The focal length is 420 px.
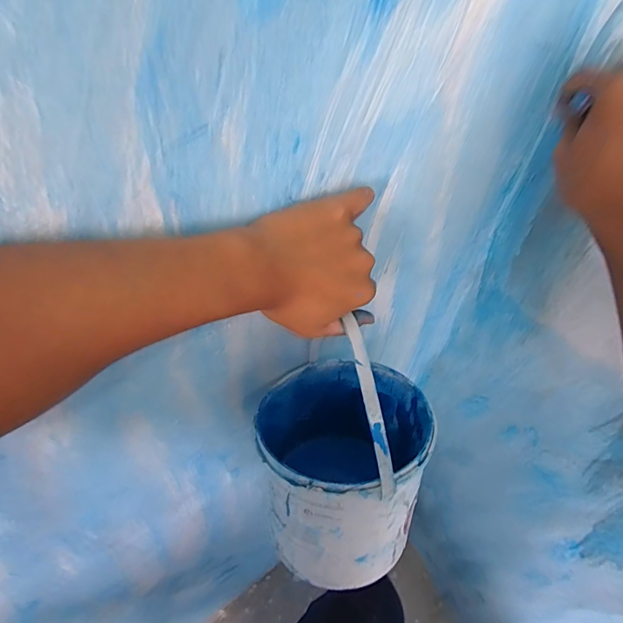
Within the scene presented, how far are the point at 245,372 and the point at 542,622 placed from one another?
666 mm

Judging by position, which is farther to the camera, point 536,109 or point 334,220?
point 536,109

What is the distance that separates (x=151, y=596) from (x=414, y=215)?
2.191 ft

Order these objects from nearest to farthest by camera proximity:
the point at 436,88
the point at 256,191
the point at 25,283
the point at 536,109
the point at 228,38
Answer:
1. the point at 25,283
2. the point at 228,38
3. the point at 256,191
4. the point at 436,88
5. the point at 536,109

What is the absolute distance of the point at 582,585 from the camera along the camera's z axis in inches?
21.60

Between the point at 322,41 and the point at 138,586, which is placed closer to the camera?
the point at 322,41

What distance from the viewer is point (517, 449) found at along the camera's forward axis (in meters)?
0.61

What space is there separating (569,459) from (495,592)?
384mm

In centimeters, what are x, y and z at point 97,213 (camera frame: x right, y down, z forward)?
(-11.9, -5.5, 24.4)

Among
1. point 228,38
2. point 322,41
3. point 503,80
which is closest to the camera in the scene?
point 228,38

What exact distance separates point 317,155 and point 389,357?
14.74 inches

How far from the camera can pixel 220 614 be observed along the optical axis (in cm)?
91.0

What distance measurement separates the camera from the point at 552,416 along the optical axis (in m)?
0.54

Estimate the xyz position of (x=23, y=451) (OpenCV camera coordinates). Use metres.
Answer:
(-0.210, 0.103, 0.313)

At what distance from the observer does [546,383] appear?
0.54 meters

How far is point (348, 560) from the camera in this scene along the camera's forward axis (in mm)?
416

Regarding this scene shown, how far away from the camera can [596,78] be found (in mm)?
295

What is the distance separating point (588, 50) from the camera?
408mm

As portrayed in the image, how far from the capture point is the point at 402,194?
40.1 cm

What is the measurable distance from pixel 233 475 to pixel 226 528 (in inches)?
6.31

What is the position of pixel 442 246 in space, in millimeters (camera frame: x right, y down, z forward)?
(160, -79, 506)

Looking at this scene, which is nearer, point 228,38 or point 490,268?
point 228,38

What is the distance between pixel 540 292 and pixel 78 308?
50.8cm
